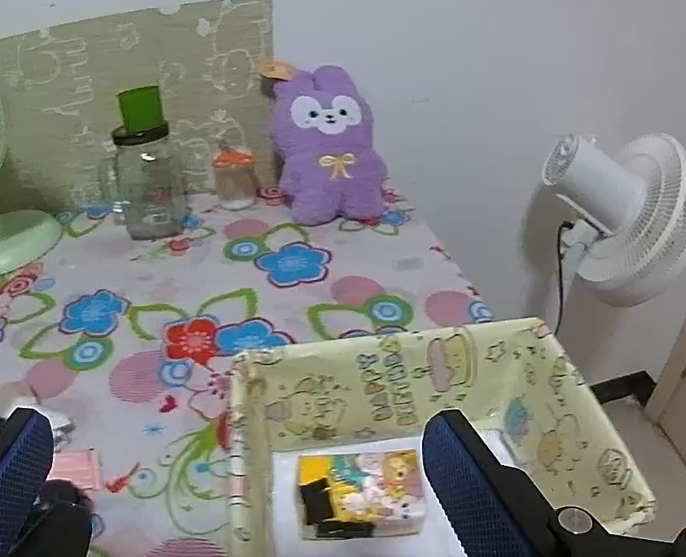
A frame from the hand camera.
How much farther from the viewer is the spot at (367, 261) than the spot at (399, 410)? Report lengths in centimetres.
24.3 cm
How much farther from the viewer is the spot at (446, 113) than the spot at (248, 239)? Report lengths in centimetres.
15.6 cm
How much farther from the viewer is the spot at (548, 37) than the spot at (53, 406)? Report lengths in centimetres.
36.6 cm
